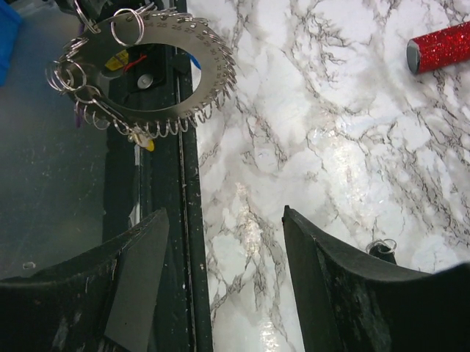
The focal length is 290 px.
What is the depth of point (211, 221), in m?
0.360
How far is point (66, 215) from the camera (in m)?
0.438
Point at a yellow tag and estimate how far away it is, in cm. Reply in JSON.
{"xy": [116, 64], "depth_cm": 50.2}
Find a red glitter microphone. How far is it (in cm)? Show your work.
Pixel: (435, 50)
Opposite edges: (435, 32), (445, 65)
Span in pixels = sqrt((445 - 435)**2 + (65 - 32)**2) = 34 px
Real span ~ 3.7 cm
Distance from the camera = focal length * real span / span in pixels = 290 * 3.7 / 34 = 31.6 cm
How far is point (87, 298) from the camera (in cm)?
7.0
